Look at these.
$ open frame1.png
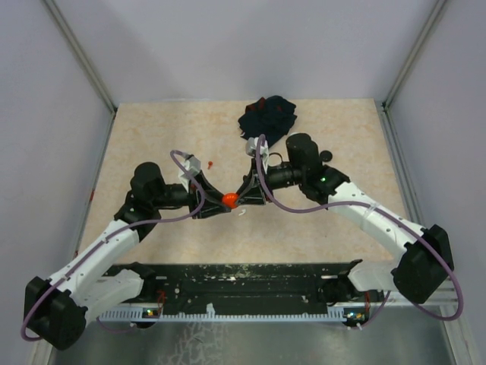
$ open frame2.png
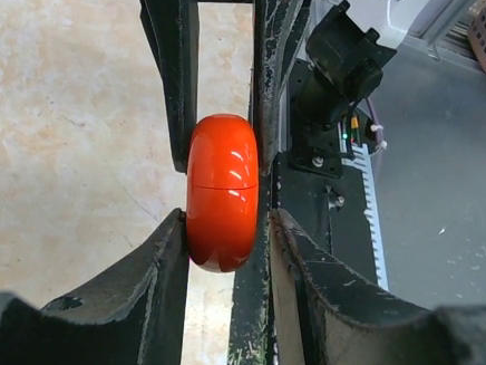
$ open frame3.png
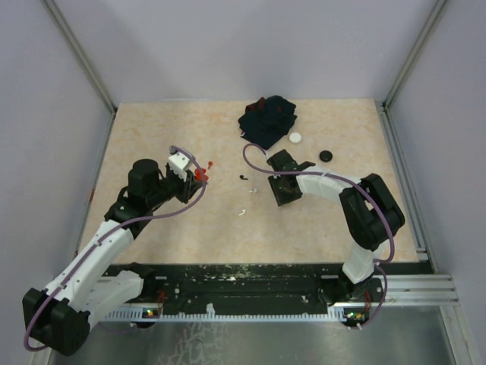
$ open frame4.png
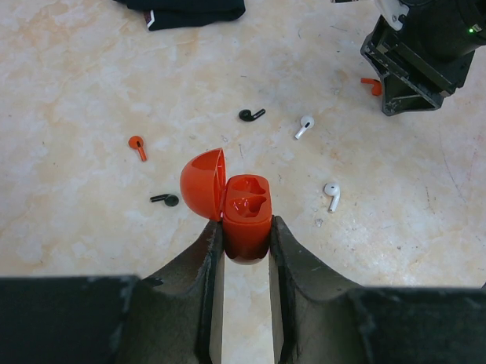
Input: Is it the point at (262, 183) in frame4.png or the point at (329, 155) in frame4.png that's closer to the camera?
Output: It's the point at (262, 183) in frame4.png.
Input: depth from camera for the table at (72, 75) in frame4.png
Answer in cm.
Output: It's roughly 39.7 centimeters from the lens.
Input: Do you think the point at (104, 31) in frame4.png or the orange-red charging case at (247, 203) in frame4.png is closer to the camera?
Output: I'd say the orange-red charging case at (247, 203) in frame4.png.
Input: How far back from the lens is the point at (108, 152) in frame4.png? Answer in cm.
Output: Close to 36.3 centimeters.
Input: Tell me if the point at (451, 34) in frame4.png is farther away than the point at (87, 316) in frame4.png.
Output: yes
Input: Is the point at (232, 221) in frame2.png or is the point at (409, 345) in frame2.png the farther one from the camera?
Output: The point at (232, 221) in frame2.png is further away.
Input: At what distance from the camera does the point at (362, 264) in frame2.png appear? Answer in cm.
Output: Estimated at 47.1 centimeters.
